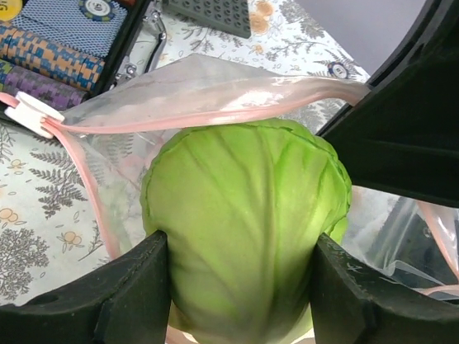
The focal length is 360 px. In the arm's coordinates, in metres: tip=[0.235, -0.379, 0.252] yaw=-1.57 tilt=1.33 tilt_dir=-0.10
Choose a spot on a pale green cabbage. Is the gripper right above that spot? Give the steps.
Pale green cabbage: at (246, 219)
Spot straight below the gripper: (240, 234)
Gap right in the image ≈ -0.011 m
Gap up in the image ≈ -0.006 m, ignoring height (the point only appears above the landing spot because of the viewpoint)
Image right, in the arm's axes = (cos(yaw), sin(yaw)) = (cos(-1.57), sin(-1.57)) = (0.001, -1.000)
Image up, in the arm's axes = (-sin(yaw), cos(yaw)) = (1.000, 0.001)
Move = gap right · image right + gap up · image up = -0.011 · (0.001, -1.000) + (-0.006) · (1.000, 0.001) = (-0.006, 0.011) m
Target = tip + move = (0.235, -0.379) + (-0.006, 0.011) = (0.229, -0.368) m
Distance to move = √((-0.006)² + 0.011²) = 0.013 m
Lined up (within 0.02 m)? 0.013 < 0.02, so yes
